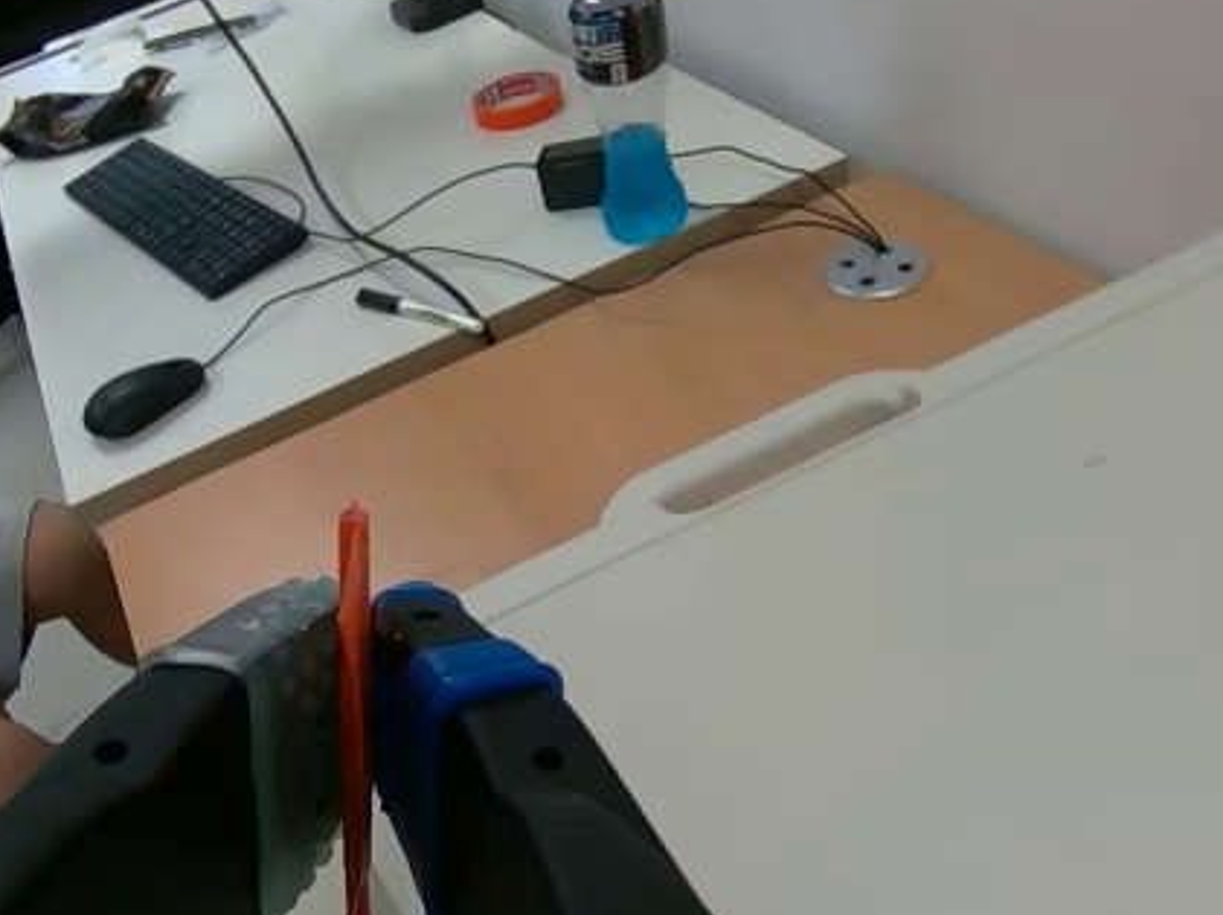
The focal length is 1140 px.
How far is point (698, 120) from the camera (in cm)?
103.9
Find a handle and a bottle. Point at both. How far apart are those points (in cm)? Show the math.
Handle: at (777, 445), depth ≈ 41.9 cm
Bottle: at (620, 27), depth ≈ 80.2 cm
Offset in the image plane ≈ 35.0 cm
Depth offset = 80.2 − 41.9 = 38.3 cm
Straight-line distance = √(offset in the image plane² + depth offset²) = √(35.0² + 38.3²) = 51.9 cm
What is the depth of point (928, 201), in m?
0.88
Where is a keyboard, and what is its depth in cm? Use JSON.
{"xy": [169, 207], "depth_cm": 115.3}
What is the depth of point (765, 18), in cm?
98.6
